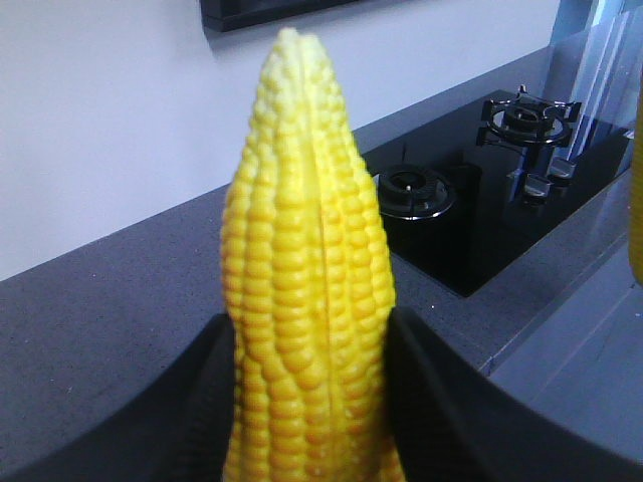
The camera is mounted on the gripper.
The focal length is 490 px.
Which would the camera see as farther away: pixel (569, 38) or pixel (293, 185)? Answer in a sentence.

Of pixel (569, 38) and pixel (293, 185), the camera is farther from pixel (569, 38).

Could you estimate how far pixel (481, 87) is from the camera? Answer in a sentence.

Relative to the camera, pixel (481, 87) sits at a depth of 49.1 inches.

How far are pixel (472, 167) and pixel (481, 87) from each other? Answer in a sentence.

The vector from pixel (472, 167) to pixel (481, 87) has a length of 16.2 inches.

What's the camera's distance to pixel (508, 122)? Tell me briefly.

The camera's distance to pixel (508, 122) comes out to 41.2 inches.

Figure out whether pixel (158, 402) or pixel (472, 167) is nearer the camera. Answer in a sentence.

From the camera's viewpoint, the closer of pixel (472, 167) and pixel (158, 402) is pixel (158, 402).

